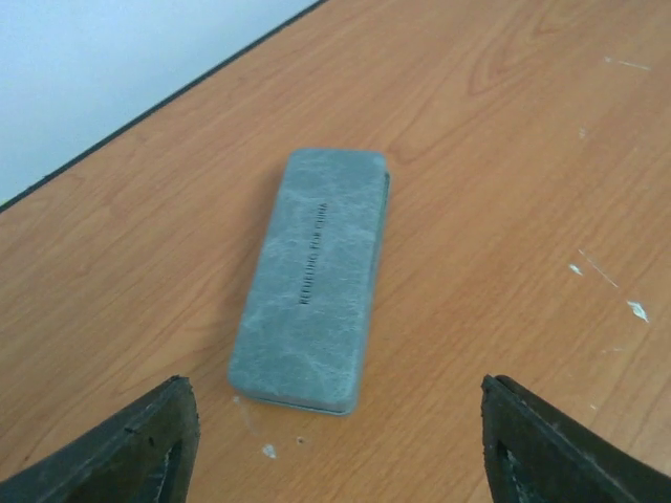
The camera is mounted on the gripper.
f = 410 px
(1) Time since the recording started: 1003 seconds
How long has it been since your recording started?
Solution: It has been 1003 seconds since the recording started.
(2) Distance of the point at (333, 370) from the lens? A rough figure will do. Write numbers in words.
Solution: Eight inches.
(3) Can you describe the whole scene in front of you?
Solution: A grey-green rectangular case with rounded corners and a line of dark lettering lies on a brown wood-grain surface. The surface has several pale scuffs and chips, and a plain pale area lies beyond its dark edge at the upper left. The dark tips of my gripper show at the bottom left and bottom right, with nothing held between them.
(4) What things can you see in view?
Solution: I can see a grey-green case, a scuffed wood-grain surface, a pale area beyond its edge, and my two dark gripper fingers.
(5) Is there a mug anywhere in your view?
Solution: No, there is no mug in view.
